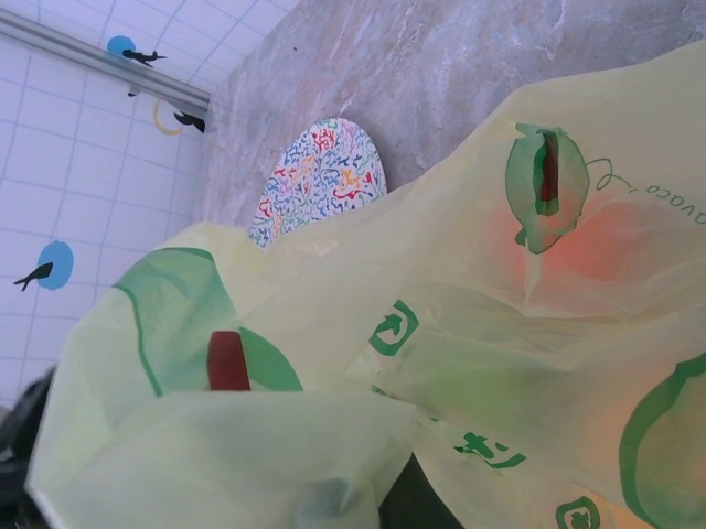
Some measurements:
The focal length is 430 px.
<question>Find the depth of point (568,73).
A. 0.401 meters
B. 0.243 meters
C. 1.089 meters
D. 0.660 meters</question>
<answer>B.</answer>
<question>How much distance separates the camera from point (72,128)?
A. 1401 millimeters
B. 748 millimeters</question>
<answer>B.</answer>
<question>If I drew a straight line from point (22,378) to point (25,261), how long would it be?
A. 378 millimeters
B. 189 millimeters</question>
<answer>B.</answer>
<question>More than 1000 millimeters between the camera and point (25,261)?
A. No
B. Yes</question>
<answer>A.</answer>
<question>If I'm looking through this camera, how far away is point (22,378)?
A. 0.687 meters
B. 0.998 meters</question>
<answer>A.</answer>
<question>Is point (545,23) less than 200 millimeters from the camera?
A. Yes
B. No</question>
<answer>B.</answer>
